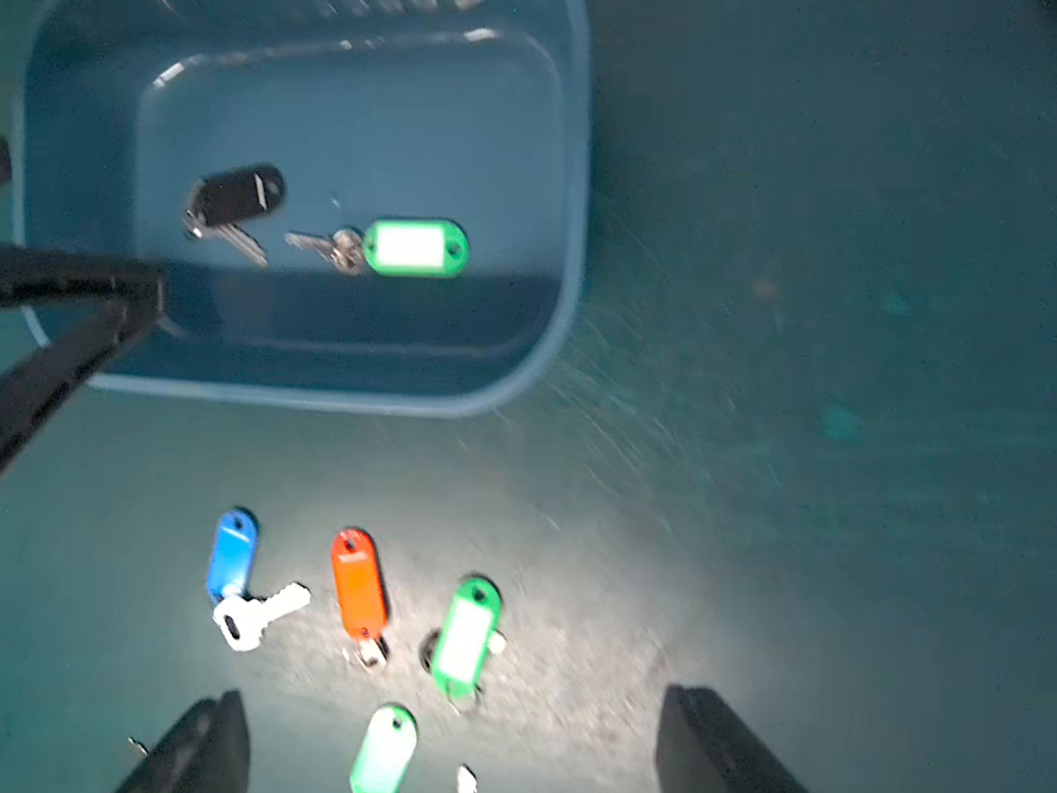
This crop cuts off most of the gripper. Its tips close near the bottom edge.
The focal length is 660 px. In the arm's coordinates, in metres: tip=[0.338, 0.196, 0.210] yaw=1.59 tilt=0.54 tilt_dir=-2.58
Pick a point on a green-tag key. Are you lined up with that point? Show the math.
Green-tag key: at (409, 245)
Where the gripper would land: (584, 500)
Offset right in the picture ≈ -0.077 m
Offset up in the picture ≈ 0.104 m
Picture right, in the arm's axes = (cos(yaw), sin(yaw)) = (cos(1.59), sin(1.59)) = (-0.019, 1.000)
Picture up, in the arm's axes = (-sin(yaw), cos(yaw)) = (-1.000, -0.019)
Move = offset right × picture right + offset up × picture up = -0.077 × (-0.019, 1.000) + 0.104 × (-1.000, -0.019) = (-0.103, -0.079) m
New position = tip + move = (0.338, 0.196) + (-0.103, -0.079) = (0.235, 0.117) m
Distance to move = √((-0.103)² + (-0.079)²) = 0.130 m
Lined up (within 0.02 m)? 0.130 ≥ 0.02, so no
